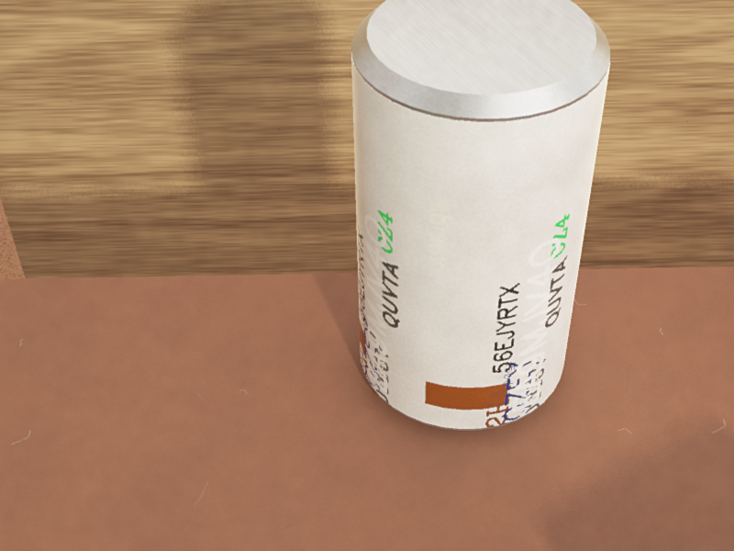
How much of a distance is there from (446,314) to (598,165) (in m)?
0.408

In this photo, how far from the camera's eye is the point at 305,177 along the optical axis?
68.8 cm

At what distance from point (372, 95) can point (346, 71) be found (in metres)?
0.373

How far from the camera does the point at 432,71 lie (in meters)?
0.266

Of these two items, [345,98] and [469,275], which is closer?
[469,275]

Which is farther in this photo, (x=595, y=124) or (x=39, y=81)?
(x=39, y=81)

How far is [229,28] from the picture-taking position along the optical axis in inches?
24.28

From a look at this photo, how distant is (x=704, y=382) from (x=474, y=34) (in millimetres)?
146

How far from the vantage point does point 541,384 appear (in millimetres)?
333

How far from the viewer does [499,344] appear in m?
0.310

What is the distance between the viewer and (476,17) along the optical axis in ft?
0.931

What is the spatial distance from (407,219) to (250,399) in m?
0.097

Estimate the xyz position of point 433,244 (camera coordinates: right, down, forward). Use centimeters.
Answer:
(1.7, -0.8, 28.7)

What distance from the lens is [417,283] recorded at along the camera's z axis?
299 millimetres

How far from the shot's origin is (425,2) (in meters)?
0.290

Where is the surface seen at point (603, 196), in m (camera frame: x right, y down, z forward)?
(0.150, -0.051, 0.700)

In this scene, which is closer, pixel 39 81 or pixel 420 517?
pixel 420 517

